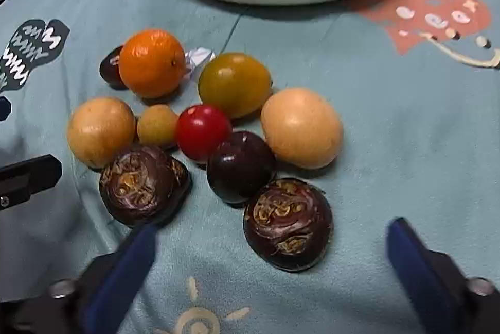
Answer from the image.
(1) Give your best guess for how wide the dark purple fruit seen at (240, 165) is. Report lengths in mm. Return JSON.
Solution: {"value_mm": 34}
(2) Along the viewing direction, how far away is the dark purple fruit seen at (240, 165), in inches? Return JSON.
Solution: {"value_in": 5.7}
